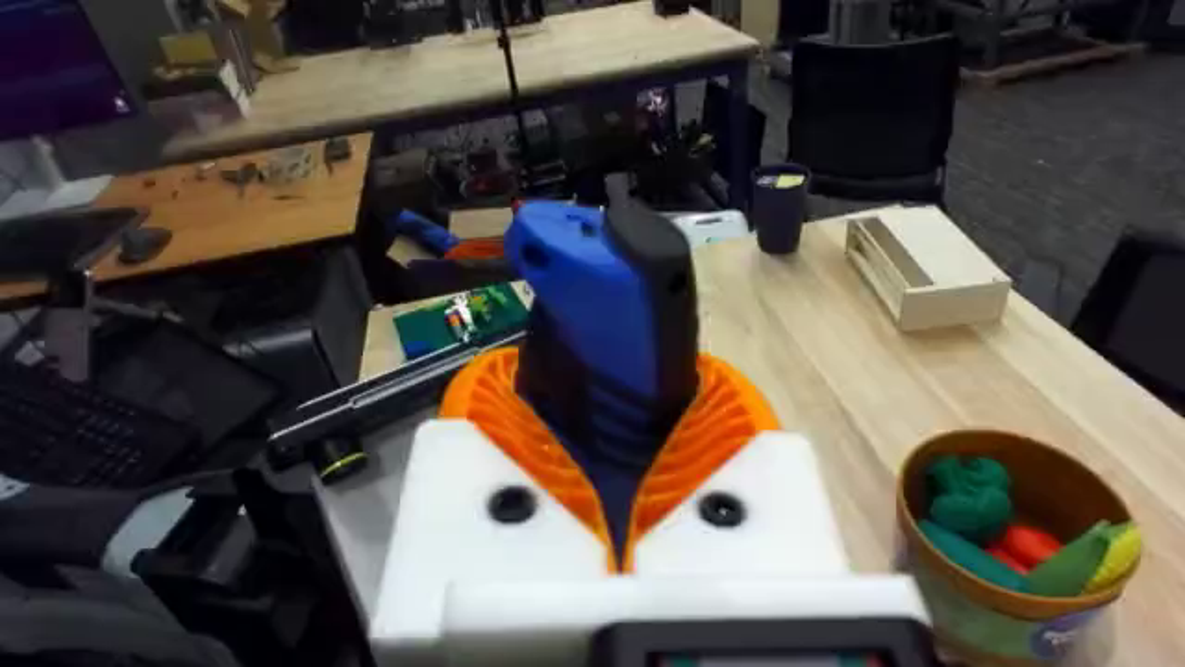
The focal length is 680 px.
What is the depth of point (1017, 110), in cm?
363.9
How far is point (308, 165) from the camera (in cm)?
175.7
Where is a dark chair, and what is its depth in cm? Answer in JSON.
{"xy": [871, 112], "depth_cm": 199.3}
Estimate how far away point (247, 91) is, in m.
2.533
